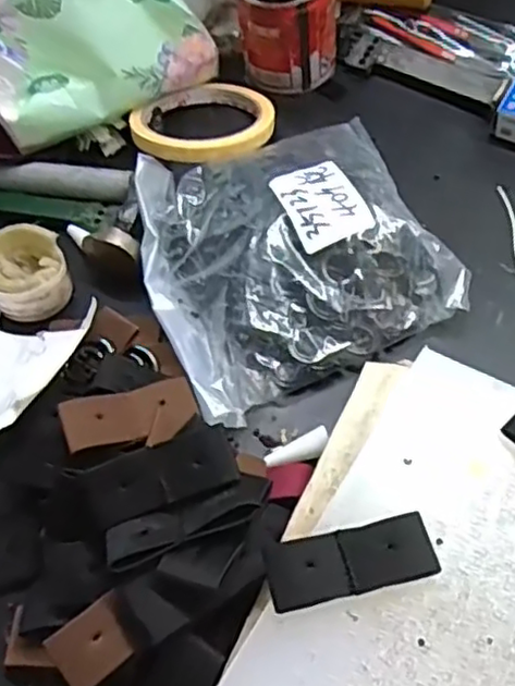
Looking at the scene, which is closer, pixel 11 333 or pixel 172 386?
pixel 172 386

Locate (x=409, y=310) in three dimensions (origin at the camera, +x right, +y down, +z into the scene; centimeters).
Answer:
(7.9, -1.7, 37.5)

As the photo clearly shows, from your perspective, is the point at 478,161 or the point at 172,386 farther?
the point at 478,161

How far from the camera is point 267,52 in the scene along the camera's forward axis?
476 millimetres

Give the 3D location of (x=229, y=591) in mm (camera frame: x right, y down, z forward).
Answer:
(-11, 98, 282)

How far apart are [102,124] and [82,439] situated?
9.55 inches

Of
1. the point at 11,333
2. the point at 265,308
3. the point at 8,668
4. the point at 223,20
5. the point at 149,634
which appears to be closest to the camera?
the point at 149,634

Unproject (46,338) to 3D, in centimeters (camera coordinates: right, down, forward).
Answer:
(-11.8, -0.3, 39.9)

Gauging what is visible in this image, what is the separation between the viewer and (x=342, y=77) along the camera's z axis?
1.658ft

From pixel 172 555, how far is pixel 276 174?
22.5 cm

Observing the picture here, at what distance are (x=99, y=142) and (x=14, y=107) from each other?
0.06 m

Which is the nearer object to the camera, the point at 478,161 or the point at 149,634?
the point at 149,634

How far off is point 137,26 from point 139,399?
251 mm

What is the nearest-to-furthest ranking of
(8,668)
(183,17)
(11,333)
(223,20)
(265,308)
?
1. (8,668)
2. (265,308)
3. (11,333)
4. (183,17)
5. (223,20)

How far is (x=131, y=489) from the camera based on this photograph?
29.6 cm

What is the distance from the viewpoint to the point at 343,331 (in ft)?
1.24

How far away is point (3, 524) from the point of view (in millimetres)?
335

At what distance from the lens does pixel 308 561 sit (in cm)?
27.0

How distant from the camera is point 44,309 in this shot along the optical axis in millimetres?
405

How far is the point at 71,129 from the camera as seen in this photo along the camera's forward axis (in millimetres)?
465

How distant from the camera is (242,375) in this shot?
1.196 feet

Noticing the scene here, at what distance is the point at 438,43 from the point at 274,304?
248mm

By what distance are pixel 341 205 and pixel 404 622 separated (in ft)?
0.69
